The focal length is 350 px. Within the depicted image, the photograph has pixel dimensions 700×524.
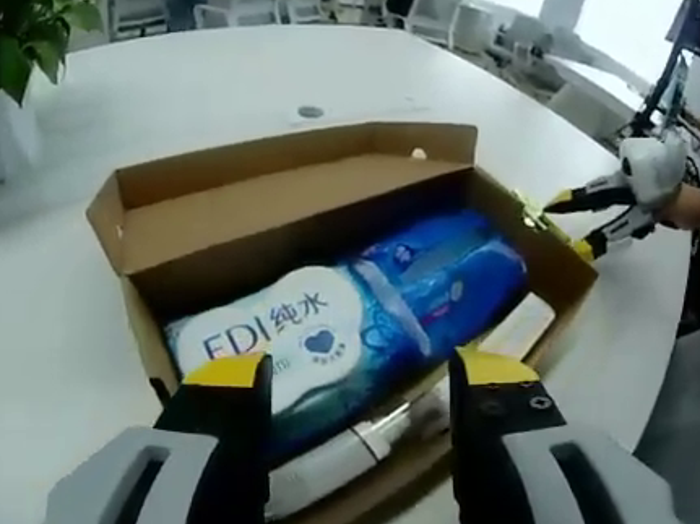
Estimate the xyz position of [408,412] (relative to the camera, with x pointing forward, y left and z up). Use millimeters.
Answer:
(205, -37, -98)

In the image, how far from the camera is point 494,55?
3555 millimetres

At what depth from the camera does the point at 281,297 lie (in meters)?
0.198

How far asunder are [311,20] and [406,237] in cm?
285.9

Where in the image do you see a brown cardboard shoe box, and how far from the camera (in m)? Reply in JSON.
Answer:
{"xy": [208, 255], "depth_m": 0.184}

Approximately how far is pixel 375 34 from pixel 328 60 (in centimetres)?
39.0

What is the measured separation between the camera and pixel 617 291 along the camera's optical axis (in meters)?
0.348

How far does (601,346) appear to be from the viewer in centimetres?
29.0

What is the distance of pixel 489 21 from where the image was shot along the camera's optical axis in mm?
3409

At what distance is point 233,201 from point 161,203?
3.32 inches

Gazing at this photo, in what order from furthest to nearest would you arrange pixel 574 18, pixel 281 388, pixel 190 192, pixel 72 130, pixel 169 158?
pixel 574 18 > pixel 72 130 > pixel 190 192 > pixel 169 158 > pixel 281 388

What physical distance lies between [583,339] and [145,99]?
67.8 centimetres

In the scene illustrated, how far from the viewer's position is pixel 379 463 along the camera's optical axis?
0.606 ft

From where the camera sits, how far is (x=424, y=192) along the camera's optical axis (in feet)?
0.889

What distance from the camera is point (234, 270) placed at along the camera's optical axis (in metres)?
0.202

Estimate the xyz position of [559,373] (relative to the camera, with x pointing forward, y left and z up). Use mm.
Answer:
(265, -190, -111)

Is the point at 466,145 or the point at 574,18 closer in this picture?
the point at 466,145
